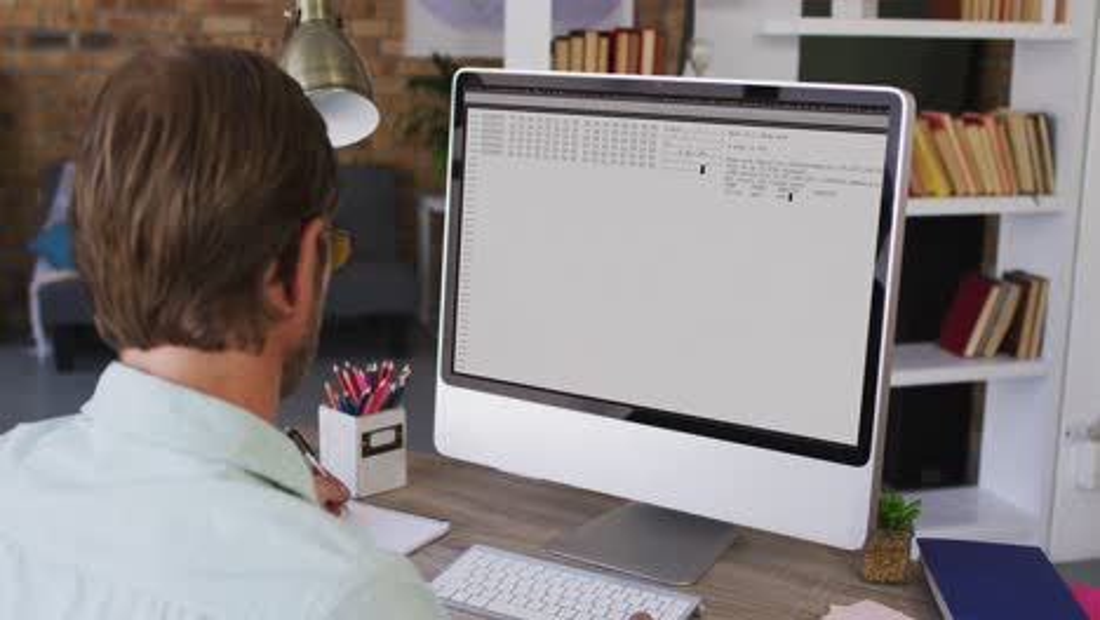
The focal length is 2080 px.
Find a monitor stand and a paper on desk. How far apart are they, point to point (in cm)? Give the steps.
Monitor stand: pixel (649, 543), depth ~ 219.3 cm
Paper on desk: pixel (396, 527), depth ~ 224.4 cm
Gap across the image ~ 27.2 cm
Depth gap = 224.4 - 219.3 = 5.1 cm
Straight-line distance = sqrt(gap across the image**2 + depth gap**2) = sqrt(27.2**2 + 5.1**2) = 27.7 cm
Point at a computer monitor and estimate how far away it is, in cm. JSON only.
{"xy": [675, 301], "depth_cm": 213.5}
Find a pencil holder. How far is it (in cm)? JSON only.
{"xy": [363, 449], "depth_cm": 235.0}
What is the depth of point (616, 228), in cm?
216.1
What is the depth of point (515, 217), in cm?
222.4
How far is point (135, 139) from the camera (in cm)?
156.4
